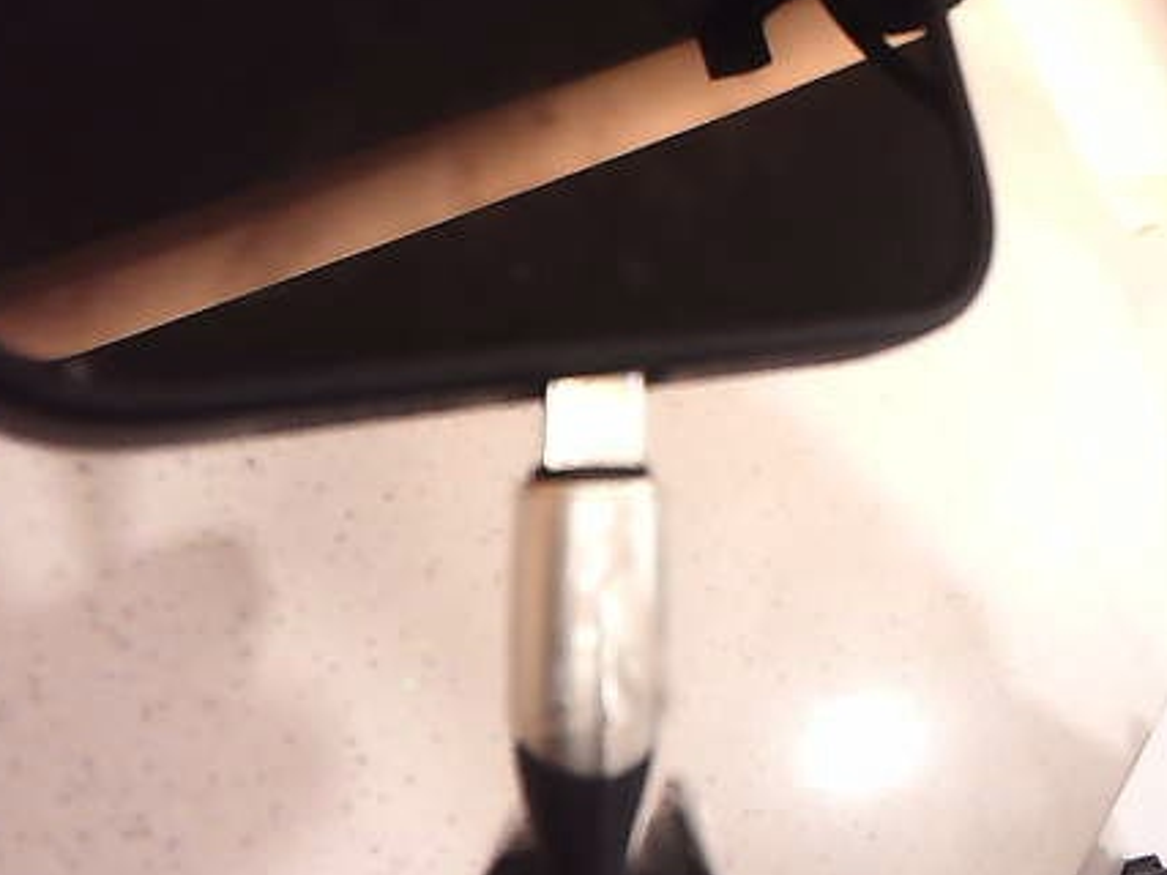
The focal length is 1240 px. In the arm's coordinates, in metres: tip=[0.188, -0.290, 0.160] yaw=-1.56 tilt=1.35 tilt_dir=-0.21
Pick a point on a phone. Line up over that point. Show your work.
Phone: pixel (378, 1)
Where the gripper would land: below the image
Gap right in the image ≈ -0.046 m
Gap up in the image ≈ 0.032 m
Image right, in the arm's axes = (cos(yaw), sin(yaw)) = (cos(-1.56), sin(-1.56)) = (0.011, -1.000)
Image up, in the arm's axes = (-sin(yaw), cos(yaw)) = (1.000, 0.011)
Move = gap right × image right + gap up × image up = -0.046 × (0.011, -1.000) + 0.032 × (1.000, 0.011) = (0.031, 0.046) m
Goal = tip + move = (0.188, -0.290) + (0.031, 0.046) = (0.219, -0.244) m
Length of the move = √(0.031² + 0.046²) = 0.055 m
Already lined up (within 0.02 m)? 0.055 ≥ 0.02, so no
